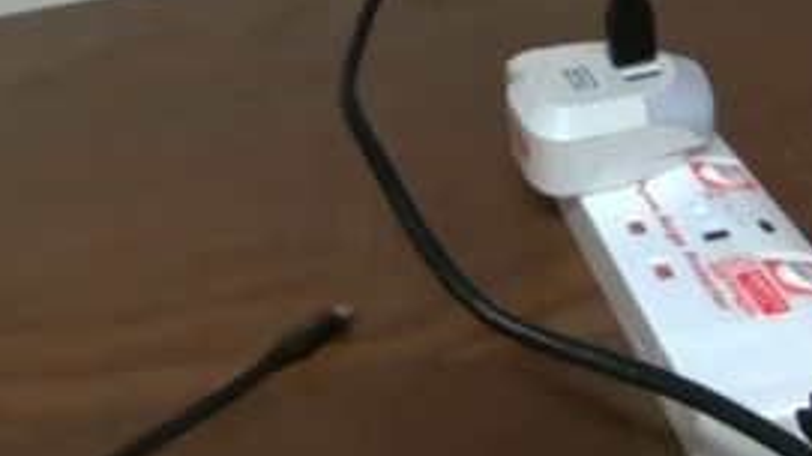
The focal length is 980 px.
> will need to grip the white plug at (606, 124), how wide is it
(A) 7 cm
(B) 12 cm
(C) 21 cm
A
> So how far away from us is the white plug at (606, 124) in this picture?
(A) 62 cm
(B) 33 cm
B
